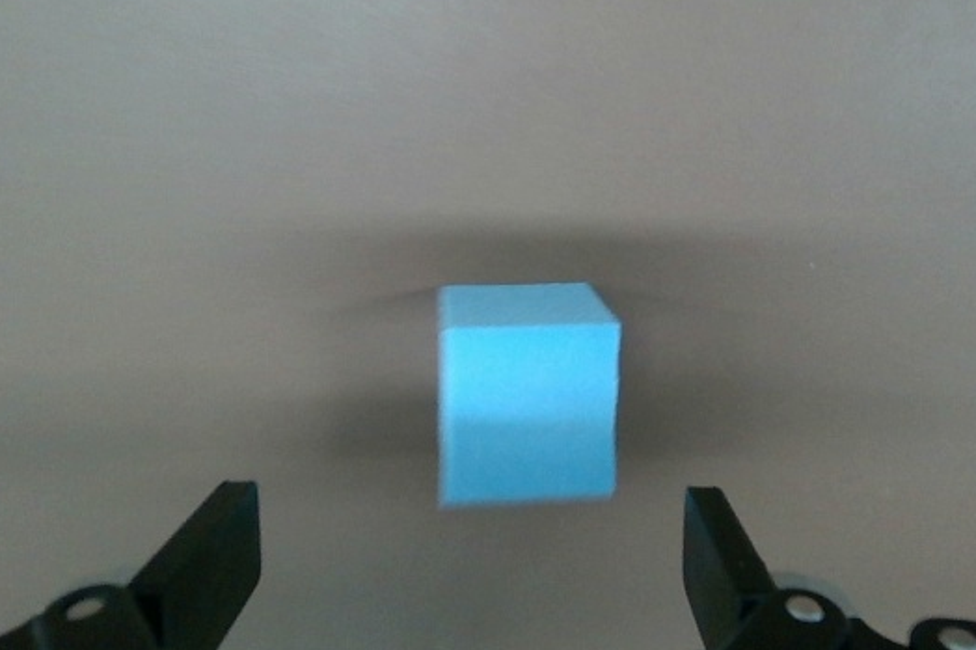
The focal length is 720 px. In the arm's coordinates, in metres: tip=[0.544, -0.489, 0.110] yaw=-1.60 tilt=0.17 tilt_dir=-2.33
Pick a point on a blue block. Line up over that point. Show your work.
Blue block: pixel (528, 352)
Spot straight below the gripper: (466, 431)
Offset right in the image ≈ 0.017 m
Offset up in the image ≈ 0.022 m
Image right, in the arm's axes = (cos(yaw), sin(yaw)) = (cos(-1.60), sin(-1.60)) = (-0.029, -1.000)
Image up, in the arm's axes = (-sin(yaw), cos(yaw)) = (1.000, -0.029)
Move = offset right × image right + offset up × image up = 0.017 × (-0.029, -1.000) + 0.022 × (1.000, -0.029) = (0.022, -0.018) m
New position = tip + move = (0.544, -0.489) + (0.022, -0.018) = (0.566, -0.507) m
Length of the move = √(0.022² + (-0.018)²) = 0.028 m
Lined up already (within 0.02 m)? 0.028 ≥ 0.02, so no
